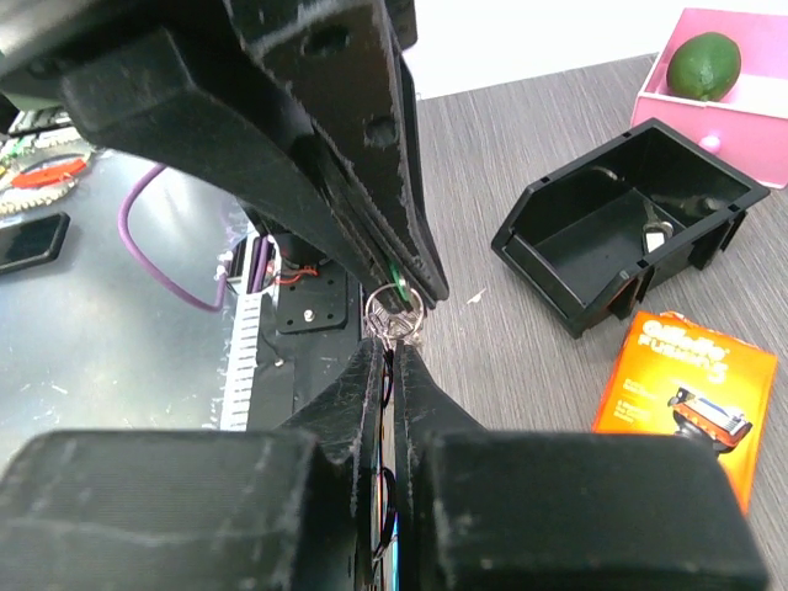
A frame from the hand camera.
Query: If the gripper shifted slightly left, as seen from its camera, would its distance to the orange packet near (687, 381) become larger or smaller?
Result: Larger
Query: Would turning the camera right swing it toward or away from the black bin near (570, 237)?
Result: Toward
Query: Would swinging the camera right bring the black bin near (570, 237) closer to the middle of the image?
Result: Yes
